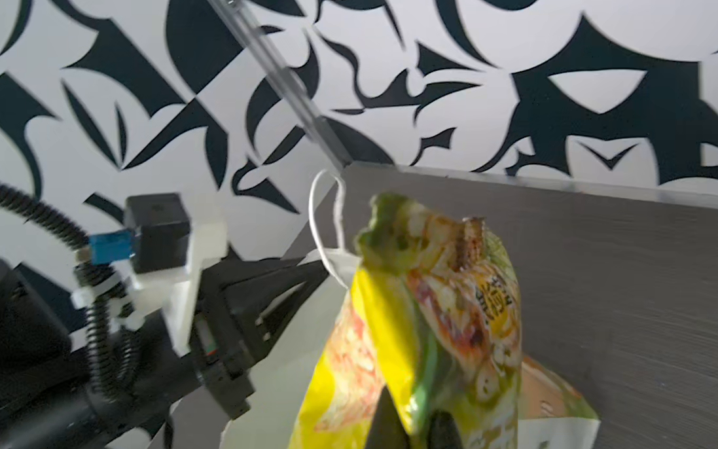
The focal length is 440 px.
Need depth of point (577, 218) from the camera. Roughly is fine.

58 centimetres

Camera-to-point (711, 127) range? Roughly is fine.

44 centimetres

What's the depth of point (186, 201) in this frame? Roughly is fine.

27 centimetres

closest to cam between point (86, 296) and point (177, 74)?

point (86, 296)

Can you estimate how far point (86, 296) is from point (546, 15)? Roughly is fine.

49 centimetres

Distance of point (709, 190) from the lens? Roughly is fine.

50 centimetres

